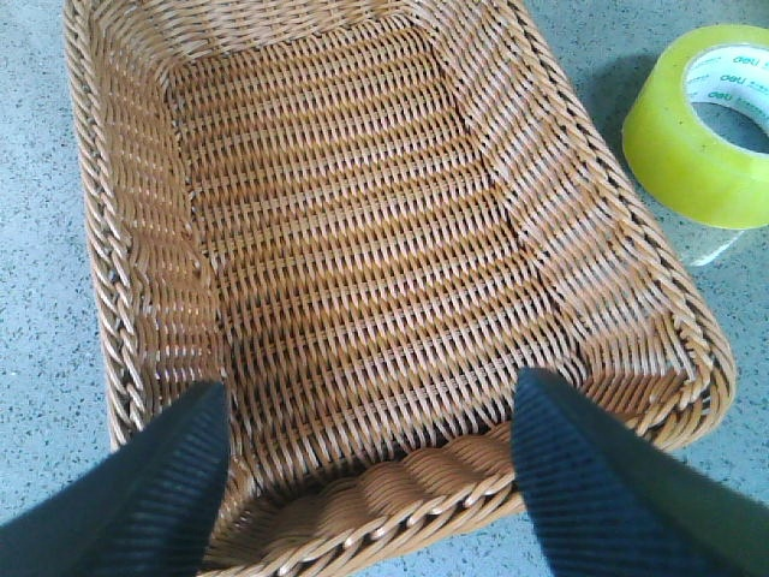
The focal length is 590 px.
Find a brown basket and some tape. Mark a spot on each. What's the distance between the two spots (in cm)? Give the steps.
Brown basket: pixel (362, 209), depth ≈ 33.0 cm
Tape: pixel (701, 174), depth ≈ 31.7 cm
Offset in the image plane ≈ 18.2 cm
Depth offset = 33.0 - 31.7 = 1.3 cm
Total distance = √(offset in the image plane² + depth offset²) = √(18.2² + 1.3²) = 18.2 cm
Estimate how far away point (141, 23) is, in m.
0.353
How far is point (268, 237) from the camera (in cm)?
32.2
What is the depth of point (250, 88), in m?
0.366
